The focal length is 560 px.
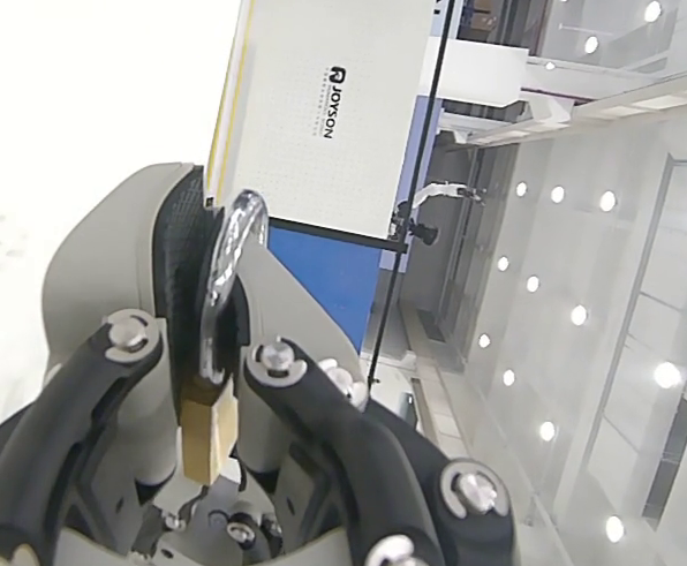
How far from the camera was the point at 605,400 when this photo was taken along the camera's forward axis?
5.44m

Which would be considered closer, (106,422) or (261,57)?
(106,422)

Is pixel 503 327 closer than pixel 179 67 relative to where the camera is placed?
No

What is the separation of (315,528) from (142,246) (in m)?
0.06

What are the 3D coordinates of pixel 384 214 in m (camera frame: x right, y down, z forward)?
(0.202, -0.344, 2.872)

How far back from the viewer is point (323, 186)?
2.85 m

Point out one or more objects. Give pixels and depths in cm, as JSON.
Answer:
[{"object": "lock", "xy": [199, 434], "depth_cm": 12.1}, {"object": "silver shackle", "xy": [238, 232], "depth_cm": 11.2}]

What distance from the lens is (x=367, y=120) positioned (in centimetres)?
276.1

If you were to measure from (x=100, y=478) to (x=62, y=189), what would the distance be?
10.62 inches

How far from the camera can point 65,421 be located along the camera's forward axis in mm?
75

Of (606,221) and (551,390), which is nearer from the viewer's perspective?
(606,221)

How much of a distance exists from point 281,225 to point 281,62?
0.84m

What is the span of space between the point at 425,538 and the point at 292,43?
2.91 meters

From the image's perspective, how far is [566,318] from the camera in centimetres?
608.7

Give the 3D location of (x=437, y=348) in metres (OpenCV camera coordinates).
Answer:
(1.114, 0.786, 7.275)

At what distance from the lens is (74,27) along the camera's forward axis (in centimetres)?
26.2

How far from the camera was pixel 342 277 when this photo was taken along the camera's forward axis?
296.6 centimetres

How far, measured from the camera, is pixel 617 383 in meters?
5.34
